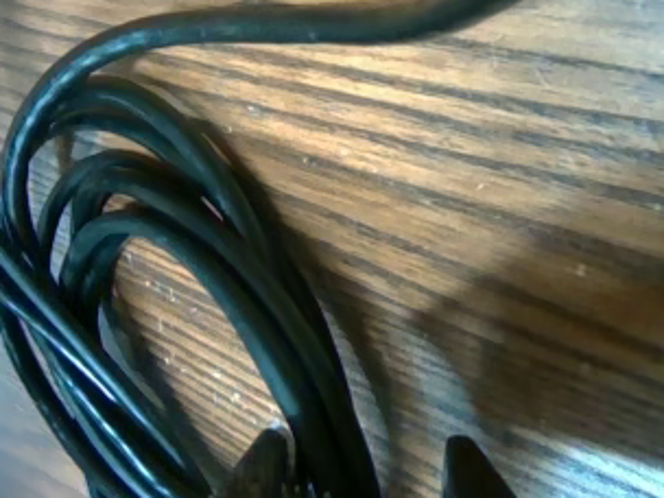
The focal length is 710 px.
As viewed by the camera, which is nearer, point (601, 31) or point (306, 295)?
point (601, 31)

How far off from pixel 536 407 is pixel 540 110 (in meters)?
0.042

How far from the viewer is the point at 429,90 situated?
0.086 metres

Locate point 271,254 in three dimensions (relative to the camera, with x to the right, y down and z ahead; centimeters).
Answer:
(-0.9, 0.1, 11.5)

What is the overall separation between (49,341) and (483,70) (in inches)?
4.57

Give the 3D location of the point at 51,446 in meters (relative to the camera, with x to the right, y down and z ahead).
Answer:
(-0.091, 0.064, 0.241)

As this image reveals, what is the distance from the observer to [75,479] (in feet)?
0.787

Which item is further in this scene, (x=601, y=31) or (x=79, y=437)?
(x=79, y=437)

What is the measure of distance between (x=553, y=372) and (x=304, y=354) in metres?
0.038

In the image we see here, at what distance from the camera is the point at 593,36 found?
70 millimetres

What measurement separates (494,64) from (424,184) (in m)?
0.020

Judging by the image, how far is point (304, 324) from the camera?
112 millimetres

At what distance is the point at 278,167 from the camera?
0.362 feet

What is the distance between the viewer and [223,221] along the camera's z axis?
118mm

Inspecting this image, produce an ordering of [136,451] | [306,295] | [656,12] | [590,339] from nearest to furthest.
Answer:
[656,12] → [590,339] → [306,295] → [136,451]

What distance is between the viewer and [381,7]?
85 mm

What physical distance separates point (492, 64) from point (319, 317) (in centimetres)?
5.3

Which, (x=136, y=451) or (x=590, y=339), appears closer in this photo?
(x=590, y=339)

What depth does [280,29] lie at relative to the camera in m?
0.096

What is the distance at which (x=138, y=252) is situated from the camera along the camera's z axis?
0.149 metres

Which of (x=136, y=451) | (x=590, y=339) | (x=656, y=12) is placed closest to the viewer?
(x=656, y=12)

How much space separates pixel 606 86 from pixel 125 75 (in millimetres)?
86

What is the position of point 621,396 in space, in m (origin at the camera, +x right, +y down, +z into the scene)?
(0.036, 0.018, 0.087)
